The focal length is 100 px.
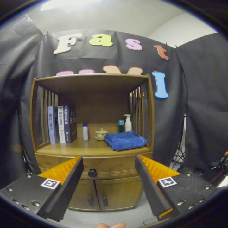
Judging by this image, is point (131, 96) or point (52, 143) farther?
point (131, 96)

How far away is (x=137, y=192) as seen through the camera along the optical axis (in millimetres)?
399

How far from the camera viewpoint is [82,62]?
0.730m

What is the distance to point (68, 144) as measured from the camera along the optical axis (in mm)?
525

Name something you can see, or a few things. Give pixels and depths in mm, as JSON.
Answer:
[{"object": "saucer", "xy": [100, 139], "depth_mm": 623}, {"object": "folded blue towel", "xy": [125, 140], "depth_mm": 450}, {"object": "small white bottle", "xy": [85, 130], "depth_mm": 628}, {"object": "wooden cabinet", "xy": [95, 190], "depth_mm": 362}, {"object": "white pump bottle", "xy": [128, 123], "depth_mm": 680}]

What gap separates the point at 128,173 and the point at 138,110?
405 millimetres

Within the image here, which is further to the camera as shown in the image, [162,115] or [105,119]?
[162,115]

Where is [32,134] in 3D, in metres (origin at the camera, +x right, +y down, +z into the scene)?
(-0.355, 0.096, 0.339)

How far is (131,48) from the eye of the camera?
832 millimetres

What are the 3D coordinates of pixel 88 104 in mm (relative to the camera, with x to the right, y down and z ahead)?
(-183, -85, 739)

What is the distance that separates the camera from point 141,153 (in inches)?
16.08

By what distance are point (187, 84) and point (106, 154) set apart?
1.195 m

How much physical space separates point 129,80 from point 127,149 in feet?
1.239

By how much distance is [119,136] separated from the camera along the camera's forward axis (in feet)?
1.700

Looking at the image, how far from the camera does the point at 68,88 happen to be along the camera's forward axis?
55.9 centimetres

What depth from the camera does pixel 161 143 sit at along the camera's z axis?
88.0cm

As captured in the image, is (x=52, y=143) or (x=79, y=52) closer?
(x=52, y=143)

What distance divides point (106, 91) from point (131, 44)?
0.718 meters
